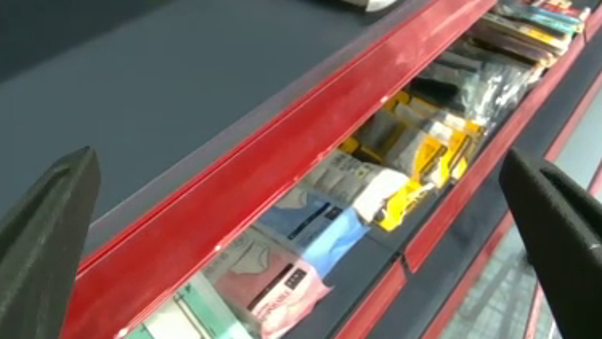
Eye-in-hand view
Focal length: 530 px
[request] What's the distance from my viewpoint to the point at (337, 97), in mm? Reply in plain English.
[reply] The estimated depth of the point at (337, 97) from the camera is 310mm.
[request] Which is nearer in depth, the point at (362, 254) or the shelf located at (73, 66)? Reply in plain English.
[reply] The point at (362, 254) and the shelf located at (73, 66) differ in depth, and the closer of them is the shelf located at (73, 66).
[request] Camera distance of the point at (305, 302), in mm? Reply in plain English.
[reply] Along the camera's viewing axis, the point at (305, 302) is 657mm out.
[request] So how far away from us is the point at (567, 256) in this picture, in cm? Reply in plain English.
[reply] From the lens, the point at (567, 256) is about 10cm away.
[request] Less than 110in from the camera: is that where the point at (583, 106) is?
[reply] Yes
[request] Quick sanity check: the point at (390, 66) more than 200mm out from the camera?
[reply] Yes
